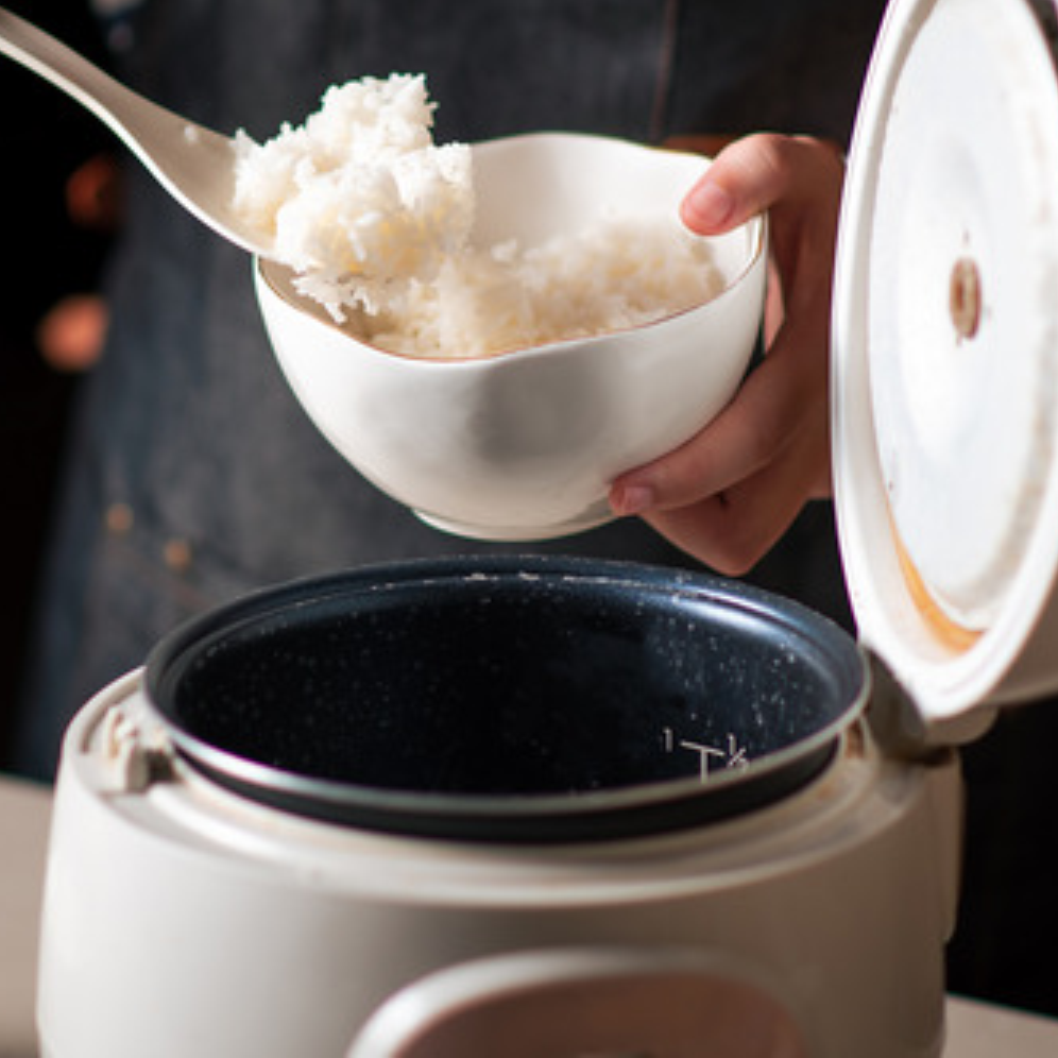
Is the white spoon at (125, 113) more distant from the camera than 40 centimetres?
Yes

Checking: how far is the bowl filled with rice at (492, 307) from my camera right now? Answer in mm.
Maybe 951 millimetres.

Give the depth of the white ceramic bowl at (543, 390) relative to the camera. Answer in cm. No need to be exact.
Looks like 91 centimetres.

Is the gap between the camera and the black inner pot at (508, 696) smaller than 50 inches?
Yes

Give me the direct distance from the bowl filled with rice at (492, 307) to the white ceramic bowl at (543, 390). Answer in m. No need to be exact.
That's roughly 0.05 metres.

